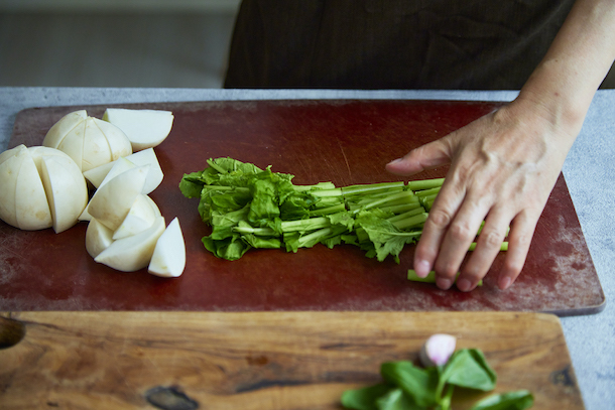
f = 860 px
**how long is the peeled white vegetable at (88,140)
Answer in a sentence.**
The maximum extent of the peeled white vegetable at (88,140) is roughly 3.0in.

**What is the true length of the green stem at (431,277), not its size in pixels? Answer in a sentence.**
Tip to tip, the green stem at (431,277) measures about 2.4in.

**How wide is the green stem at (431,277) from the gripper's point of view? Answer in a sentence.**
A grasp on the green stem at (431,277) requires a jaw opening of about 0.4in.

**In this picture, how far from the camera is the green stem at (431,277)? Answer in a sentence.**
From the lens, the green stem at (431,277) is about 27.3in away.

